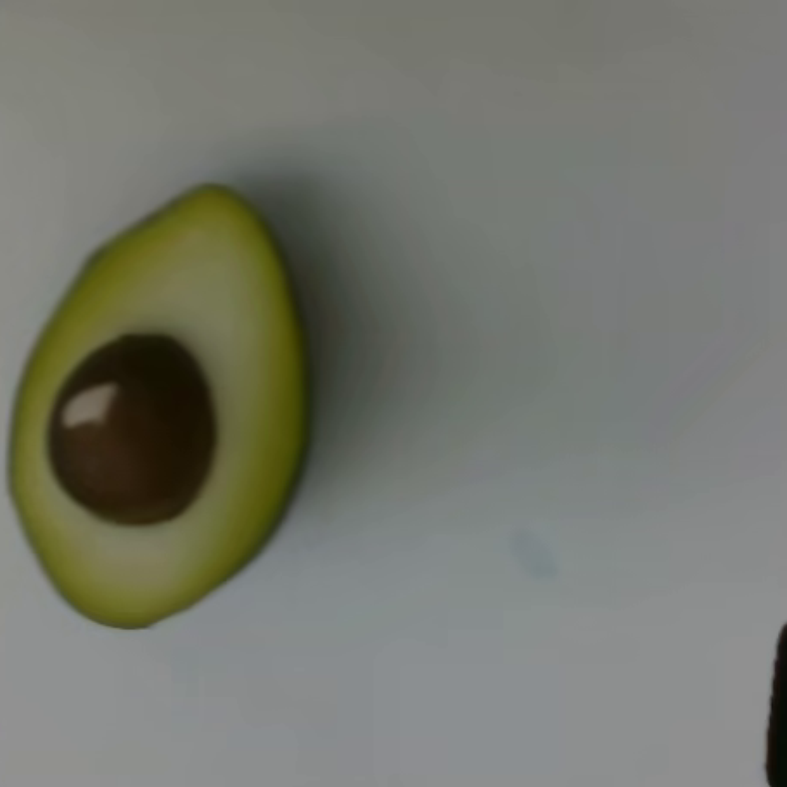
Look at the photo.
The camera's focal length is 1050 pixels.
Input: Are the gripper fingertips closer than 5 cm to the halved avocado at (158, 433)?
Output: no
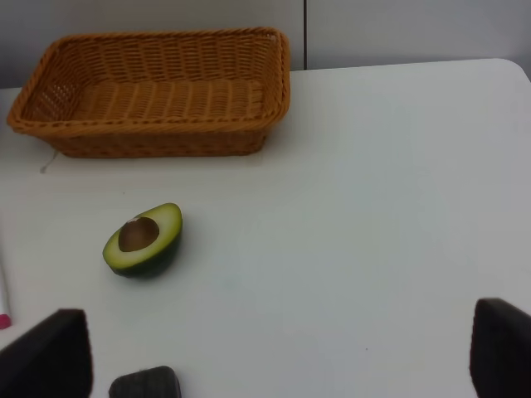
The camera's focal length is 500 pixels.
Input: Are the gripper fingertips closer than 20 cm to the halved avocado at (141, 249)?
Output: no
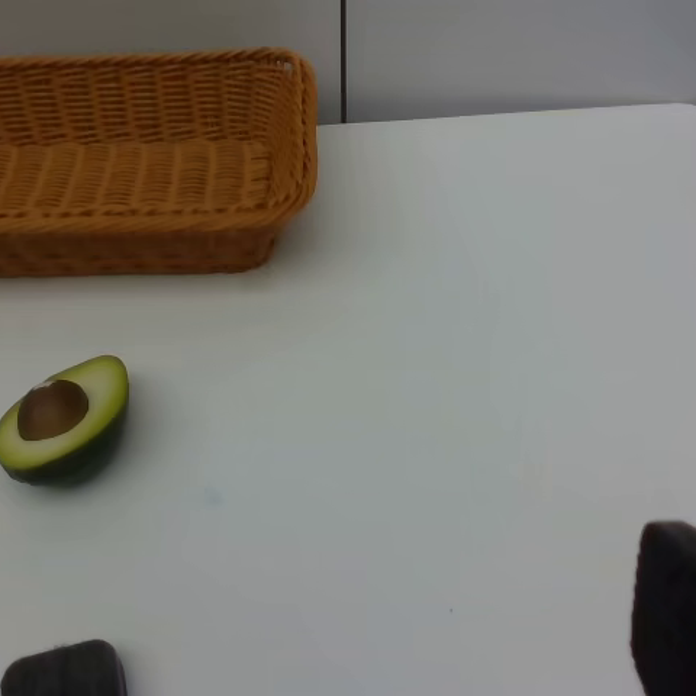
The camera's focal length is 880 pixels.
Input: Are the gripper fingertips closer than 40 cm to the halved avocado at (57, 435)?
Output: yes
